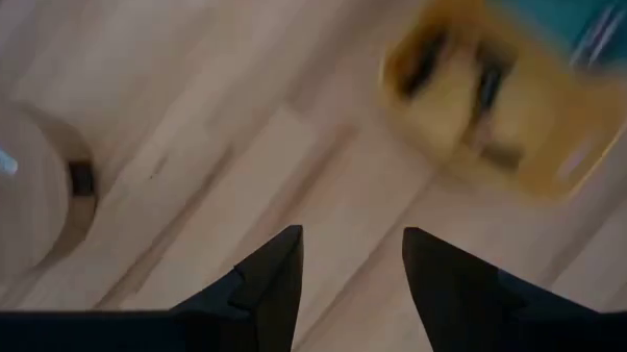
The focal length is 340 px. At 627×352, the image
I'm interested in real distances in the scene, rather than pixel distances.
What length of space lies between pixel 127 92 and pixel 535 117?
13.11 inches

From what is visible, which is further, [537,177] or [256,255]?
[537,177]

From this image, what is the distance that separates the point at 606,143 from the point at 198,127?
0.294m

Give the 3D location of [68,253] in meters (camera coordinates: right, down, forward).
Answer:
(-0.203, 0.064, 0.280)

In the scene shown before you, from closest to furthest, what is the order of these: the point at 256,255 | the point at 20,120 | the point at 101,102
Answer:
the point at 256,255
the point at 20,120
the point at 101,102

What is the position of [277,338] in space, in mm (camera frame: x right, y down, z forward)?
(-8, 35, 72)

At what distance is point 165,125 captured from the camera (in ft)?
0.914

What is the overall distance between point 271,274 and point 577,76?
0.269m

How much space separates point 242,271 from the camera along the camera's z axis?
7.2 centimetres

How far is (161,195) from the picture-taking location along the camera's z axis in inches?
11.06

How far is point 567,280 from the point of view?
27.6cm

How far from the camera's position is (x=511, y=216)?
275 mm

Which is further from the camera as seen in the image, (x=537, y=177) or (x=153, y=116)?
(x=153, y=116)

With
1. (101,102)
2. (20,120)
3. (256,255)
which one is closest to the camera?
(256,255)

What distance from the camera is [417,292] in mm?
93

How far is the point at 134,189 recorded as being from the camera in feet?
0.922

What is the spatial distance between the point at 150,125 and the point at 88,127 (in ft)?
0.171

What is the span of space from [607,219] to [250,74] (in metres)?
0.320

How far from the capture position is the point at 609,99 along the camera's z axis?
21.9 centimetres

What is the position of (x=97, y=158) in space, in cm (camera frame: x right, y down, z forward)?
(-17.8, -1.4, 28.1)

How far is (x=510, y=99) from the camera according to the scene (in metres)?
0.268

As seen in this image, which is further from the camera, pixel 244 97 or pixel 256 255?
pixel 244 97

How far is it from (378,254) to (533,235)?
13.1 centimetres
